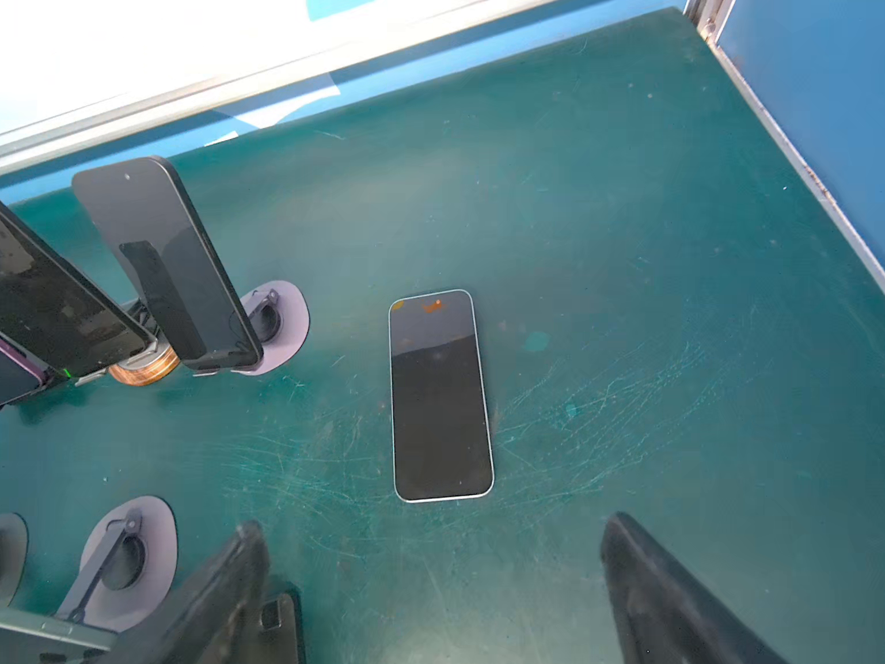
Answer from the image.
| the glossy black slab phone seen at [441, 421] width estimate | 7 centimeters |
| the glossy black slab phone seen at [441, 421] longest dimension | 15 centimeters |
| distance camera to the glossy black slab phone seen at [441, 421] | 29 centimeters |
